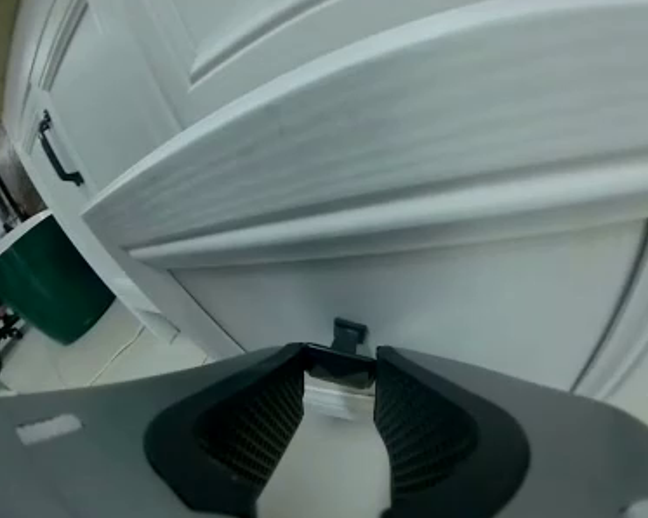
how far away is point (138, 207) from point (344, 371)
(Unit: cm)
Around 12.9cm, point to point.
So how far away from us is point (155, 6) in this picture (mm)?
Somewhere near 124mm.
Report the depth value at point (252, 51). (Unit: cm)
Roughly 13.4cm.
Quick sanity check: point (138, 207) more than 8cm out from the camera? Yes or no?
yes
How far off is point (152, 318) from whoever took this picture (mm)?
The depth is 674mm.
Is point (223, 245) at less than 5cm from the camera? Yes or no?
no
